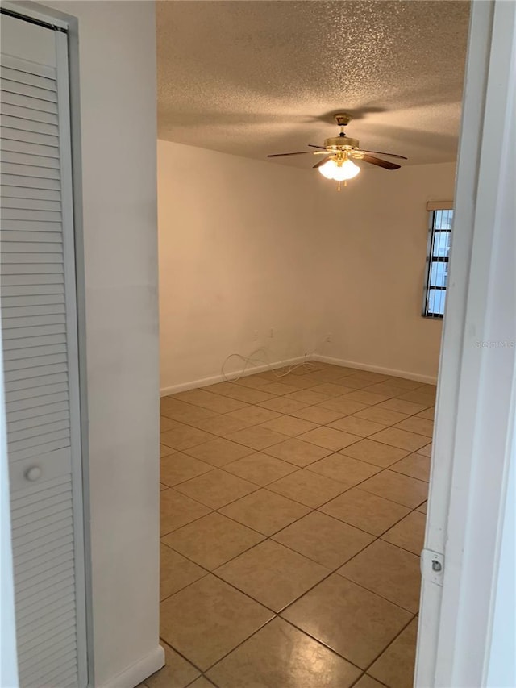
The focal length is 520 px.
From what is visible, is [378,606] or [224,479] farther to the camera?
[224,479]

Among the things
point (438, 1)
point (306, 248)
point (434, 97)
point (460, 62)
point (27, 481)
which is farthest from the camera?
point (306, 248)

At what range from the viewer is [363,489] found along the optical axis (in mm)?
3229

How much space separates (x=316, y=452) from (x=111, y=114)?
289 centimetres

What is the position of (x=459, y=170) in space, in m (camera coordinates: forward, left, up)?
(0.67, -0.26, 0.22)

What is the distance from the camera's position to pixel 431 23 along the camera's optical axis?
2.14 meters

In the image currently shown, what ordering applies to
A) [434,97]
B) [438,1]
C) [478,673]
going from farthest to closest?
[434,97], [438,1], [478,673]

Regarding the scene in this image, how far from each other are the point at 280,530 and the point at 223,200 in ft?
11.5

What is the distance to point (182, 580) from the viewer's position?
2328 millimetres

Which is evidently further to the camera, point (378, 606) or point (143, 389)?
point (378, 606)

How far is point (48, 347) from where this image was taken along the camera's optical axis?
1.38 metres

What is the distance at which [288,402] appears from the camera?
496 centimetres

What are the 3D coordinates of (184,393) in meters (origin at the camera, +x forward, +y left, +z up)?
(5.12, 0.73, -0.48)

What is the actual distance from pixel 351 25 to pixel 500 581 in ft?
7.28

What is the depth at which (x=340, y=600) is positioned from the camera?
7.28 feet

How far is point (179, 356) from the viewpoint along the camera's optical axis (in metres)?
5.07

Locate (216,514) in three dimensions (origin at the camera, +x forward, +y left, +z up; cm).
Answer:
(287, 23, -94)

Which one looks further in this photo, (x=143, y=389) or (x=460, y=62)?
(x=460, y=62)

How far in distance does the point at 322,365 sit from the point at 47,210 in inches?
211

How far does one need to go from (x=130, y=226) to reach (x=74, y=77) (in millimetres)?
396

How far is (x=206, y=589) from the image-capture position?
2.27 m

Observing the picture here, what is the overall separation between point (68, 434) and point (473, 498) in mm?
1135

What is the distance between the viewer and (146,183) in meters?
1.53
